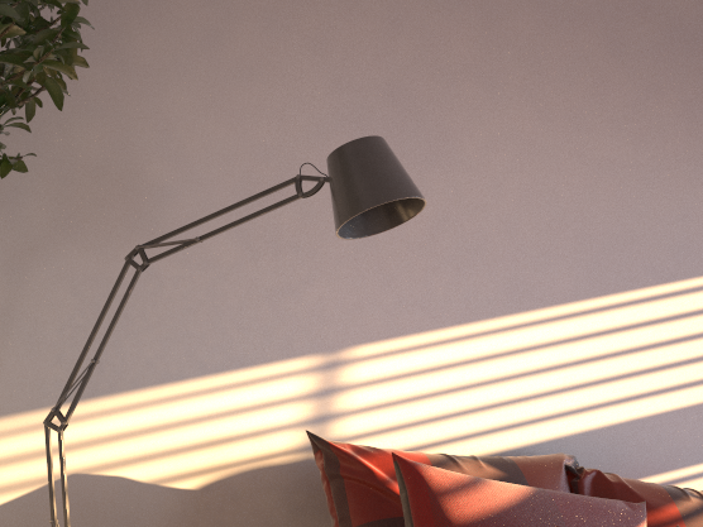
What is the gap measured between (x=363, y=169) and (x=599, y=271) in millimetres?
1138

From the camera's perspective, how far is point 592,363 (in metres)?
3.14

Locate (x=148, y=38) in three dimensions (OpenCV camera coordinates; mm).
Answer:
(-495, -544, 2788)

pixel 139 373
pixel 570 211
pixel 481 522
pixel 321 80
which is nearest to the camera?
pixel 481 522

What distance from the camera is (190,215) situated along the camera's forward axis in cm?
280

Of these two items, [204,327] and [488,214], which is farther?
[488,214]

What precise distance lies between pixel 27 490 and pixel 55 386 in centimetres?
26

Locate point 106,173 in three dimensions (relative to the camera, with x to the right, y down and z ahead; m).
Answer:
(-0.59, -0.22, 2.73)

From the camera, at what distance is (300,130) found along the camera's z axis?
9.51 feet

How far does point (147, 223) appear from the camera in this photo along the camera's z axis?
2760 millimetres

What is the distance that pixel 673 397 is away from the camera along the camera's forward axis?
321 centimetres

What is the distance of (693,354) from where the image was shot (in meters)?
3.24

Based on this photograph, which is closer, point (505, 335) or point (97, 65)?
point (97, 65)

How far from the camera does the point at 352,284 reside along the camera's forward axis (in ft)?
9.58

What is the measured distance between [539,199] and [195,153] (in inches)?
37.3

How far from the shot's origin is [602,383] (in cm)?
314

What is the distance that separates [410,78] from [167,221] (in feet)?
2.45

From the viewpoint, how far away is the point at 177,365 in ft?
9.06

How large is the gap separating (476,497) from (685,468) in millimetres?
1082

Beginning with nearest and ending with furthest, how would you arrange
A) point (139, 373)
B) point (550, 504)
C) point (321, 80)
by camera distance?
point (550, 504), point (139, 373), point (321, 80)

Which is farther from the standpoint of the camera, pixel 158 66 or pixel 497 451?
pixel 497 451

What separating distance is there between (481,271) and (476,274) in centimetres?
2

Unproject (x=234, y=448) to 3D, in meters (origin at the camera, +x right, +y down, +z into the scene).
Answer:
(-0.30, 0.47, 2.80)
